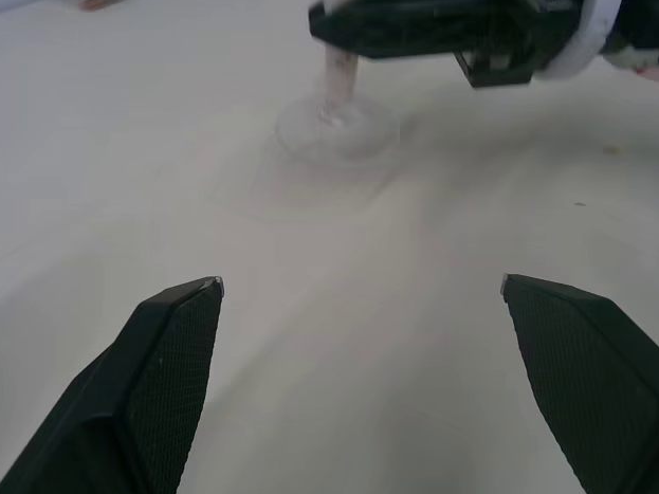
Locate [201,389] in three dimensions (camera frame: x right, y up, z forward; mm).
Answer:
(-26, -30, 86)

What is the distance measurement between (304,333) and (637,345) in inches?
5.94

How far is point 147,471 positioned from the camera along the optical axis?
62 mm

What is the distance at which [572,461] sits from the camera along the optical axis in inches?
2.91

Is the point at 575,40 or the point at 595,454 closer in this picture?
the point at 595,454

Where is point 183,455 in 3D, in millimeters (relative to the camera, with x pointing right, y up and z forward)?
(-26, -38, 74)

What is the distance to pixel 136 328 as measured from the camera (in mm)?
71

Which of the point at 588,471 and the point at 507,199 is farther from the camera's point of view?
the point at 507,199

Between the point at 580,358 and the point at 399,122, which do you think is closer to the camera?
the point at 580,358

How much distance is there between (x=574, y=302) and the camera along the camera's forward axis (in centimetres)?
7.6

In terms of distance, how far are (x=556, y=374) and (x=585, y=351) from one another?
10 mm

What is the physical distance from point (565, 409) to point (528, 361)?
16 mm

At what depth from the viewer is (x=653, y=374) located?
0.196 ft

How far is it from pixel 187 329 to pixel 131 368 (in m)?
0.018

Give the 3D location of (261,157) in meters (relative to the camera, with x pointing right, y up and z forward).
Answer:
(-0.047, 0.063, 0.294)

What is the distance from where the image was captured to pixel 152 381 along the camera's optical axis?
0.065m

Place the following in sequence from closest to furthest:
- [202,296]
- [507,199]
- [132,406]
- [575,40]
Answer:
[132,406] < [202,296] < [575,40] < [507,199]

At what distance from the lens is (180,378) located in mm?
74

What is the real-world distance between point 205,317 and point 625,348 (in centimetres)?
7.9

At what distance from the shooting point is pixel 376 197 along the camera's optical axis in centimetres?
26.8

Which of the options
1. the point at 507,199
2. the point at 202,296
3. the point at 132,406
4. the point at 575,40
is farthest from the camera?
the point at 507,199

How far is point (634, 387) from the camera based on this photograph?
0.198 ft

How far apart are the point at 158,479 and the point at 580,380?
73mm
